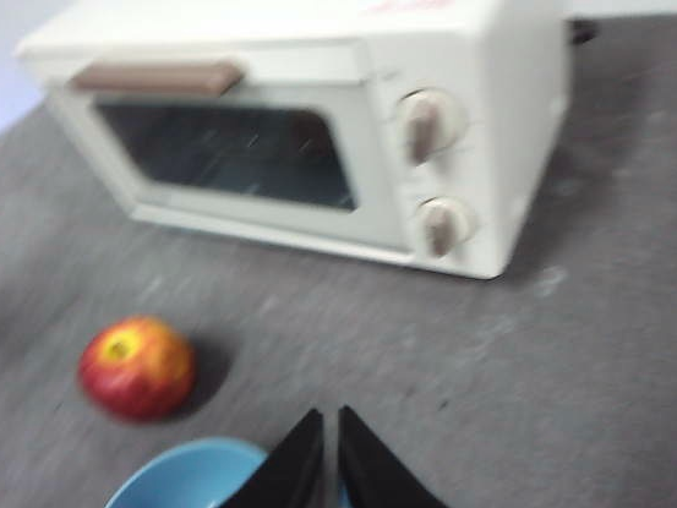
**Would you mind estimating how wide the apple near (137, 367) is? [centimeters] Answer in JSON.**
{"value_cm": 8}

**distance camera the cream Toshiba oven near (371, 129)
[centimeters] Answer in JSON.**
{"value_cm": 32}

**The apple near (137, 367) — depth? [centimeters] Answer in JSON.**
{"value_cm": 37}

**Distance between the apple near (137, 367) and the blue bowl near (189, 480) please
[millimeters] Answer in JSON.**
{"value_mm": 84}

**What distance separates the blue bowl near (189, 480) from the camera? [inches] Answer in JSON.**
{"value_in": 13}

